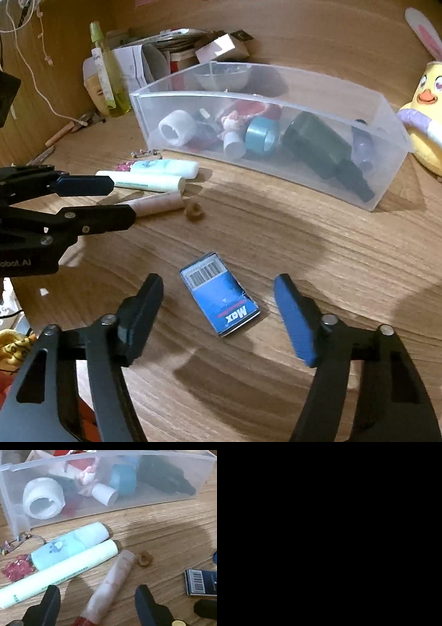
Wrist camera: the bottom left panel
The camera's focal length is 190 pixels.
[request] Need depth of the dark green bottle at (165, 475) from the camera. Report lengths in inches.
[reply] 7.5
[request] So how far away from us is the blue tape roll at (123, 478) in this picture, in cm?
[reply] 17.2
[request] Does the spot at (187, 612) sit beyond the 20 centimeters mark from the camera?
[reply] No
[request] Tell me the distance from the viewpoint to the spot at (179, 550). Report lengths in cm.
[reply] 18.4
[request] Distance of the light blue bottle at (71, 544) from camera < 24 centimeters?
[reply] Yes
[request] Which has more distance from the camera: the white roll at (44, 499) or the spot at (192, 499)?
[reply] spot at (192, 499)
